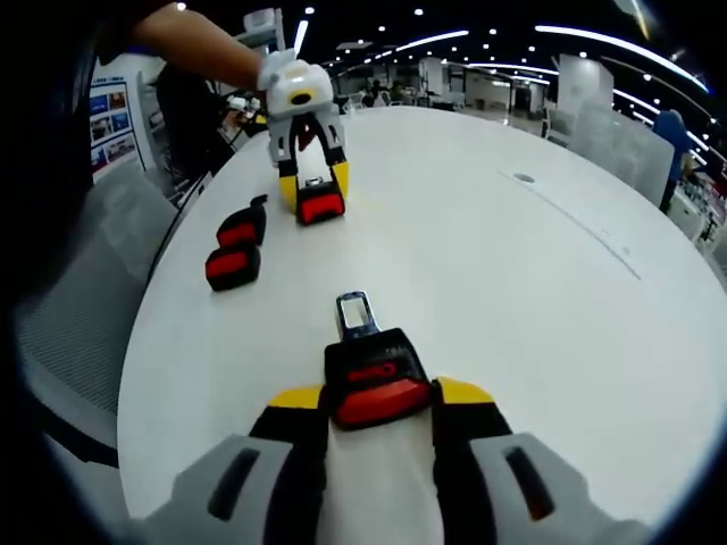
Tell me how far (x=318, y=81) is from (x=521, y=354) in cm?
30.3

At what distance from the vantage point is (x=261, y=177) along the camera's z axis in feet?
1.39

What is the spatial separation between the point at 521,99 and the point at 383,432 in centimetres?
644.9

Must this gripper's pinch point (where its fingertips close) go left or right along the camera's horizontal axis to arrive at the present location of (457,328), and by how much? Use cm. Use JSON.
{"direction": "right", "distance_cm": 5.2}

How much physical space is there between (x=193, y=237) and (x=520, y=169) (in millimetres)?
575

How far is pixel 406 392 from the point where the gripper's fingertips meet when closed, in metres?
0.03

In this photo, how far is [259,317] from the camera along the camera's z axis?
16.9 cm

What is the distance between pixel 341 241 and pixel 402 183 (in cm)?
15.1

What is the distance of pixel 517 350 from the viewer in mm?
130

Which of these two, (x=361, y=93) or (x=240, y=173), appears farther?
(x=361, y=93)

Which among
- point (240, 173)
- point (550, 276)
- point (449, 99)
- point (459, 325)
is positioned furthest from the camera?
point (449, 99)

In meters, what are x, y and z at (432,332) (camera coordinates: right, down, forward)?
(0.039, 0.034, 0.149)

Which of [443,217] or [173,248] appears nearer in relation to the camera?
[443,217]

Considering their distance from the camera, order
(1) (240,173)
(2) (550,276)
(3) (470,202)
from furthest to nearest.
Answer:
(1) (240,173) > (3) (470,202) > (2) (550,276)

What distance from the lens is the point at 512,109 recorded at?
385.8 centimetres

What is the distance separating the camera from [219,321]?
0.550ft

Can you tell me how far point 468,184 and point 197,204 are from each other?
51.5 cm

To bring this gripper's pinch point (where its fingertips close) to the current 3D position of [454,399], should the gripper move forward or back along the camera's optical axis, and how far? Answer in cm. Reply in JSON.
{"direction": "back", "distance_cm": 4.2}

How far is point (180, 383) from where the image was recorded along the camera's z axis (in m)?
0.13

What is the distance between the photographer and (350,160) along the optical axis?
42.0 centimetres

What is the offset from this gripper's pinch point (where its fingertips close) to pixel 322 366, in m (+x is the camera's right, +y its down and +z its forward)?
(-0.034, -0.008, 0.013)

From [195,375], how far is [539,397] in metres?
0.23

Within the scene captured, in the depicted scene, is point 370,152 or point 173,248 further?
point 370,152

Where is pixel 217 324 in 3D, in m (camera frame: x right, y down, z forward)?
(-0.127, 0.038, 0.166)

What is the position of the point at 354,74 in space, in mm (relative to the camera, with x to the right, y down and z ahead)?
(-432, -5246, 4493)

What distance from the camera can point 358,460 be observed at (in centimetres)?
9.7

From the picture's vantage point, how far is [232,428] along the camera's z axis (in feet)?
0.35
